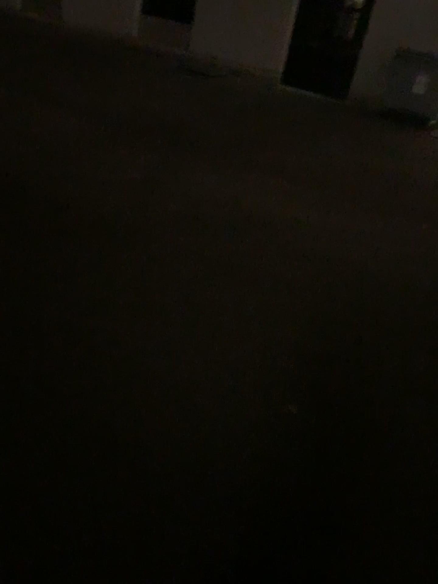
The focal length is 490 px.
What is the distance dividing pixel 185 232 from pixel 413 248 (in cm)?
191

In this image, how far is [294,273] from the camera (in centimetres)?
331

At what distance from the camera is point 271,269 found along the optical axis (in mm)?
3320

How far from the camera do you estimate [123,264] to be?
3084 millimetres

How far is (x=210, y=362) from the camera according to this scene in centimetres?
233

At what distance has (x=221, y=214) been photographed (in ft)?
13.4

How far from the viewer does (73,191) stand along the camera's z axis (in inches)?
158

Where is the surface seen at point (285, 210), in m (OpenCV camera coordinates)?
(0.60, -0.68, 4.41)

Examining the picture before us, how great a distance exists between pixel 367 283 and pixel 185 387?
5.70ft

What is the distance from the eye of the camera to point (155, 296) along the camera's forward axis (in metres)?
2.80

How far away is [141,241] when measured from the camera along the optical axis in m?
3.41

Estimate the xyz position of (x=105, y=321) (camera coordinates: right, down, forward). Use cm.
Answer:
(-58, 18, 251)

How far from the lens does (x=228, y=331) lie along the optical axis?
2590 millimetres

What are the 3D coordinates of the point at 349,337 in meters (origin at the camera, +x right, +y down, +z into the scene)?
(0.72, 0.29, 2.70)
